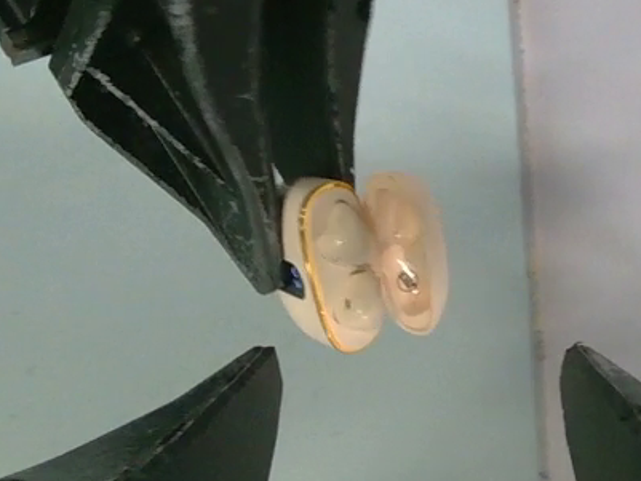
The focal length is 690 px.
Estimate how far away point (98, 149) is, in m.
0.467
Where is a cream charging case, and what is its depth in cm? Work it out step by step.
Position in the image: (363, 245)
Opposite edges: (293, 267), (446, 257)
Size in the image = √((446 − 293)² + (267 − 257)²) = 153 px
Physical size ≈ 4.5 cm
Depth = focal length × physical size ÷ size in the image = 690 × 4.5 ÷ 153 = 20.3 cm
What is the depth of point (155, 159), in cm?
19.9
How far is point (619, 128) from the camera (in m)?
0.662
